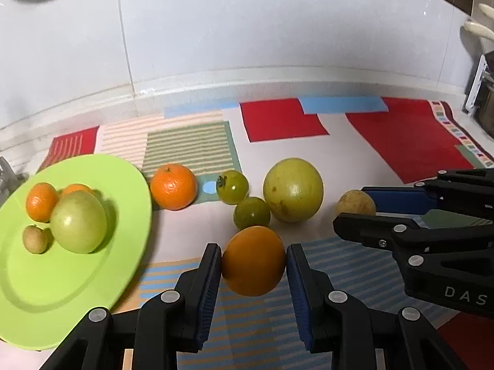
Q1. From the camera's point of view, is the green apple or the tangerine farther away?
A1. The tangerine.

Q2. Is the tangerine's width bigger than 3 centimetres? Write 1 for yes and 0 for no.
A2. 1

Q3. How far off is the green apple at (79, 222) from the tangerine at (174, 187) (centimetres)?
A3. 8.3 centimetres.

